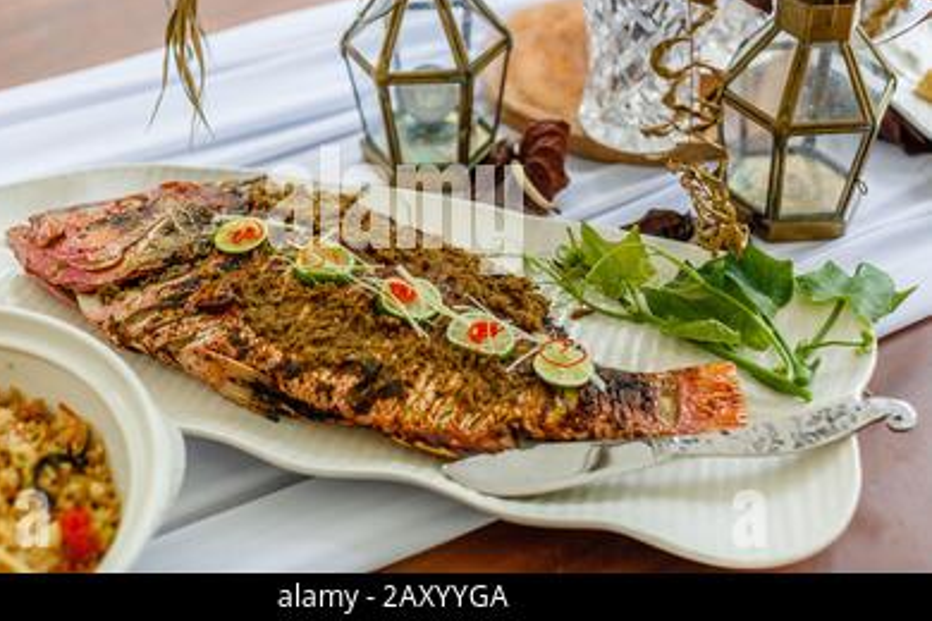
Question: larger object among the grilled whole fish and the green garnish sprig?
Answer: The grilled whole fish is bigger.

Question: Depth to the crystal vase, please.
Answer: It's about 139 cm away.

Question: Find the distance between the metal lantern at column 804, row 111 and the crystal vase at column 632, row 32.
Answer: It comes to 16 cm.

